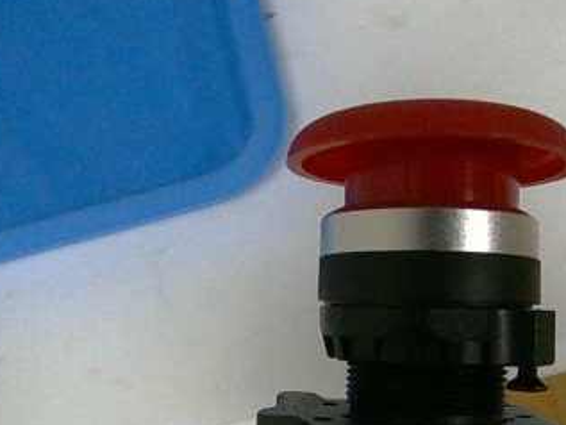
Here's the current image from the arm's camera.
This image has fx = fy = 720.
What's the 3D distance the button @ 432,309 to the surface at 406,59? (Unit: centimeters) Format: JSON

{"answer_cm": 26.8}

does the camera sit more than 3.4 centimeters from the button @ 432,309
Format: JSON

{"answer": true}

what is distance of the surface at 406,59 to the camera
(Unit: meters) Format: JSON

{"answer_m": 0.330}

